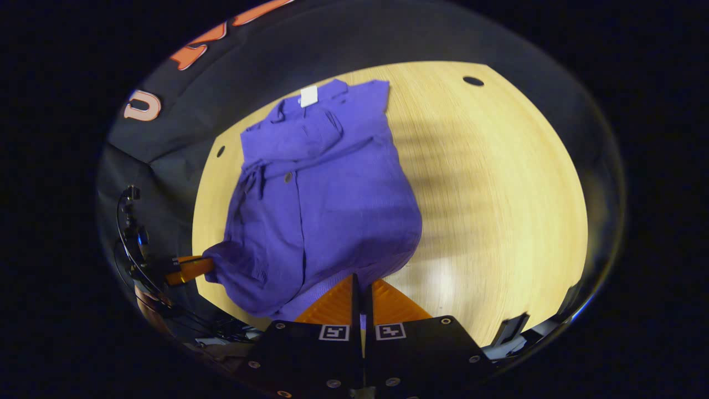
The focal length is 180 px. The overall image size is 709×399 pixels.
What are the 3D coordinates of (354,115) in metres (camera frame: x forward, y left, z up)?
(0.314, 0.003, 0.199)

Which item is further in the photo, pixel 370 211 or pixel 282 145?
pixel 282 145

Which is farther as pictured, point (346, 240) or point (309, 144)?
point (309, 144)

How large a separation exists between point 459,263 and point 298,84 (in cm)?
64.0

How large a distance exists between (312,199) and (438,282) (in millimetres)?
226

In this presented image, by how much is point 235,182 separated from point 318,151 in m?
0.30

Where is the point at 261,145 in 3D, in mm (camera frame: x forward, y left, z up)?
(358, 225, 157)

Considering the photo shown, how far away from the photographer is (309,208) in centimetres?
26.4

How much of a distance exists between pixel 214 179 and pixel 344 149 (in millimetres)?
512

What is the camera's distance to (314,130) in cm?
31.0

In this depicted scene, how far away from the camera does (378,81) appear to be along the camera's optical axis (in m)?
0.32

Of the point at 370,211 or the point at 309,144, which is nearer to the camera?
the point at 370,211

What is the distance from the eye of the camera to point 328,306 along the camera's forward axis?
0.310 ft

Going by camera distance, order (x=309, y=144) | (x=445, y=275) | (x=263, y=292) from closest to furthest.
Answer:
(x=445, y=275), (x=263, y=292), (x=309, y=144)

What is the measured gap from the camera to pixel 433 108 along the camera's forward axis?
27.1 cm

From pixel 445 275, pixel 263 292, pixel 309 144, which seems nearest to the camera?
pixel 445 275

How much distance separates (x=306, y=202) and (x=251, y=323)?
34.0 centimetres

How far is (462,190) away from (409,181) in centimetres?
8.0

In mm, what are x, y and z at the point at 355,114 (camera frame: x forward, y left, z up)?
(313, 0, 200)

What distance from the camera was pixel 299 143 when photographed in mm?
300

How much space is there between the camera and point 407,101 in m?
0.29

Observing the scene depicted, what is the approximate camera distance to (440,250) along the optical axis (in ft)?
0.66

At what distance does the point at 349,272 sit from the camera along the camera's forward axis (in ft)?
0.51
